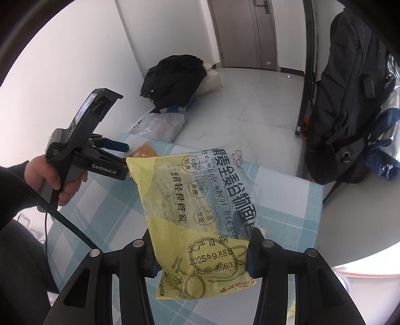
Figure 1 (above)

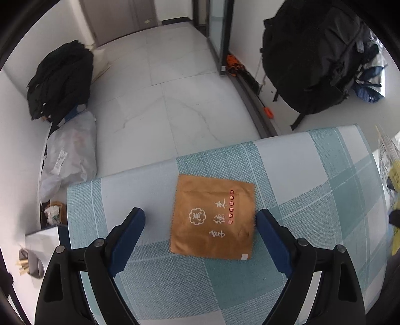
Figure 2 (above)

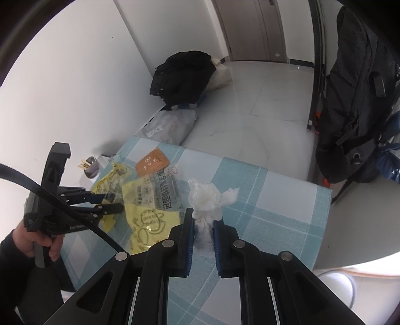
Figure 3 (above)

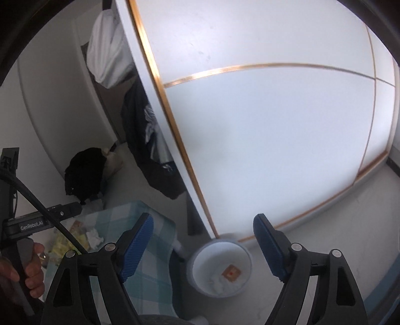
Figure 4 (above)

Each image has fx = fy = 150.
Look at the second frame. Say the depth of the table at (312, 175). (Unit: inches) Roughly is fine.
5 inches.
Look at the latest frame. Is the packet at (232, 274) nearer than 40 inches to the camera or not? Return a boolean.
True
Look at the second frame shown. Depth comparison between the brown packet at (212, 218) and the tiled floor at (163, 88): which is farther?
The tiled floor.
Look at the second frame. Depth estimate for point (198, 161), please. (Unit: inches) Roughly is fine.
5 inches.
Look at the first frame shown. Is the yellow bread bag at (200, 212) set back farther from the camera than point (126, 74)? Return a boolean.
False
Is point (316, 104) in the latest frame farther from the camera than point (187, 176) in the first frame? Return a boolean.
True
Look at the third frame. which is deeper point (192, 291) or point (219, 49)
Point (219, 49).
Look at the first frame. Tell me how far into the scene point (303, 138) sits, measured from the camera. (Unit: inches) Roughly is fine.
29 inches.
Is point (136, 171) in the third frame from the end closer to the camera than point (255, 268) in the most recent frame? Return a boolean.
True
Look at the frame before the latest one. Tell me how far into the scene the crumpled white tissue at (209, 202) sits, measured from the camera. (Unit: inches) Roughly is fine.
4 inches.
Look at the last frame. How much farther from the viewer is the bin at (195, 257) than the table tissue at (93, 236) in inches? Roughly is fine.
5 inches.
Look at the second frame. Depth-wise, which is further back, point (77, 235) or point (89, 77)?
Point (89, 77).
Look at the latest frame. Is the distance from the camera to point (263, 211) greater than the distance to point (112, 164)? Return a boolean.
False
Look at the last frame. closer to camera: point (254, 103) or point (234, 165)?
Point (254, 103).
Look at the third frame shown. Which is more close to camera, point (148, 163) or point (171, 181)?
Point (171, 181).
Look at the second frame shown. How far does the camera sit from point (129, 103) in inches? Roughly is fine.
28 inches.
